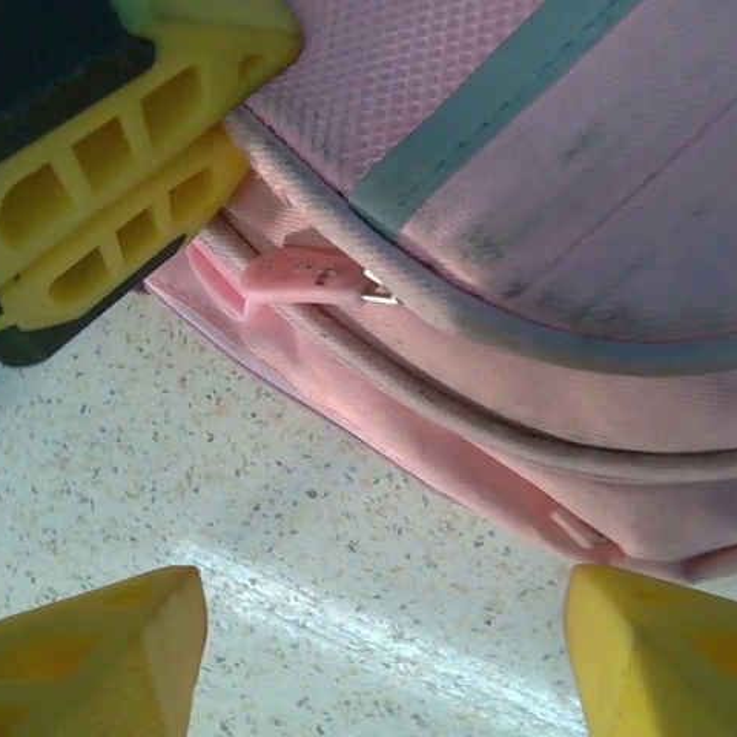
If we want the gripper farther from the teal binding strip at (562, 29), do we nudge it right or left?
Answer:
left
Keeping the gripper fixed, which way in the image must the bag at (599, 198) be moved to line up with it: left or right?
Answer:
left
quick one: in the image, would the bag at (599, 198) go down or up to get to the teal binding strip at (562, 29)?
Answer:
up
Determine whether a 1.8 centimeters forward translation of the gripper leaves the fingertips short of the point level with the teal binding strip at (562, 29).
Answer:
yes
